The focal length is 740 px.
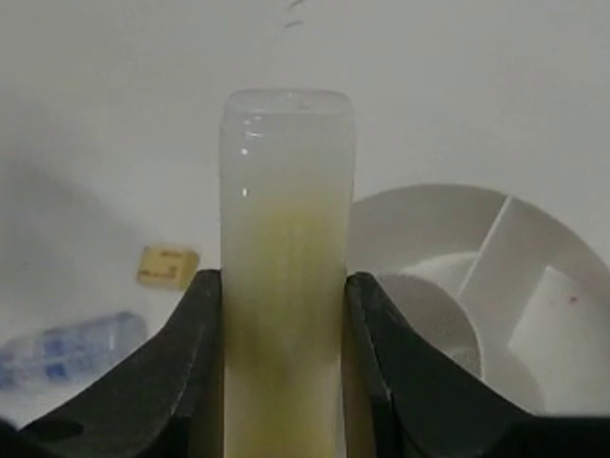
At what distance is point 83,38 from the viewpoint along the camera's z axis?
0.557 meters

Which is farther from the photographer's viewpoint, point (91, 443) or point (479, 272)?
point (479, 272)

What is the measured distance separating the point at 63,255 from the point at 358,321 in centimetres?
39.3

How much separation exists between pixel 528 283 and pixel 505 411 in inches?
8.64

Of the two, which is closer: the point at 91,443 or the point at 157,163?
the point at 91,443

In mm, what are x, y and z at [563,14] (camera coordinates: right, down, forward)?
(134, -111, 378)

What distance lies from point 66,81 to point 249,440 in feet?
1.500

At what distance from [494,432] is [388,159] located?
1.059 ft

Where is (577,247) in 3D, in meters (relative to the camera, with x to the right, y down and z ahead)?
(0.092, 0.006, 0.251)

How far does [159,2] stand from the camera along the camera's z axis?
0.533 m

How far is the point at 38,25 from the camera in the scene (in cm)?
59.1

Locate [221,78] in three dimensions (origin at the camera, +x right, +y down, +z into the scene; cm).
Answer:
(-5.4, -9.7, 47.4)

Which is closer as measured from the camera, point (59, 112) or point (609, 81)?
point (609, 81)

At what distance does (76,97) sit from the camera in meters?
0.533

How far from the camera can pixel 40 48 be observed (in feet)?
1.894

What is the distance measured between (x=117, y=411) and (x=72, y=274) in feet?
1.319

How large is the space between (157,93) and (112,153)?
0.165 feet

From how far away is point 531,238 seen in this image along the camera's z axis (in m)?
0.266

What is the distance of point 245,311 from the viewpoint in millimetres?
141

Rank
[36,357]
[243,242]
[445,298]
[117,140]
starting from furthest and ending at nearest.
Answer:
[117,140], [36,357], [445,298], [243,242]

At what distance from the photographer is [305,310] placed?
14.2cm

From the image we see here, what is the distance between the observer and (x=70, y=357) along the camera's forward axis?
0.409m

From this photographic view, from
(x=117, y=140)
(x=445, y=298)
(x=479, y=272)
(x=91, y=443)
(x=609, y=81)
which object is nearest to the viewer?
(x=91, y=443)
